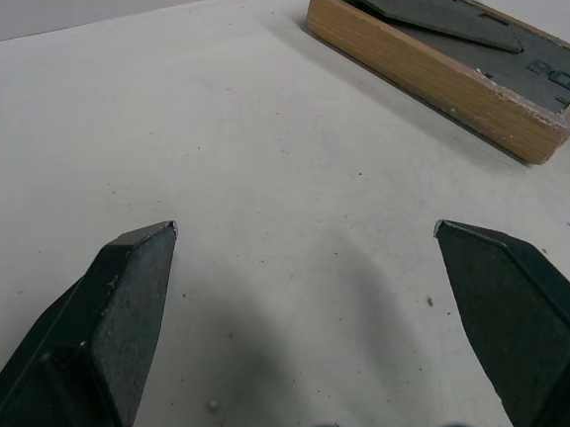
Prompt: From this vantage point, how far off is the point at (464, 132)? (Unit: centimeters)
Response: That's 21.2 centimeters.

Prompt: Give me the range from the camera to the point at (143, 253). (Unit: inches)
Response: I'd estimate 3.2 inches.

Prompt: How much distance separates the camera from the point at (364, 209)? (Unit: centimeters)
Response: About 16.1 centimeters from the camera.

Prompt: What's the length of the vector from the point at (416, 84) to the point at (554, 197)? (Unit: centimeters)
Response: Somewhere around 9.0 centimeters.

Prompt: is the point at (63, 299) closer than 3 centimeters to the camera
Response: no

